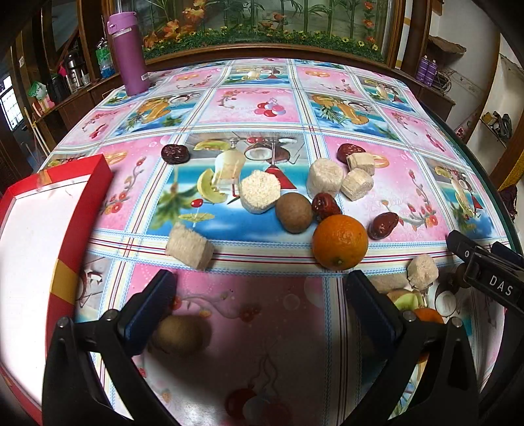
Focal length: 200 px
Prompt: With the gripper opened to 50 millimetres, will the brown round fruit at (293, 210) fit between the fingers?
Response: Yes

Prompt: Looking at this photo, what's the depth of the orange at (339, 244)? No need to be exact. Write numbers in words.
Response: Ninety-seven millimetres

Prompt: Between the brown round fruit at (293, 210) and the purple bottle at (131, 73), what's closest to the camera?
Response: The brown round fruit

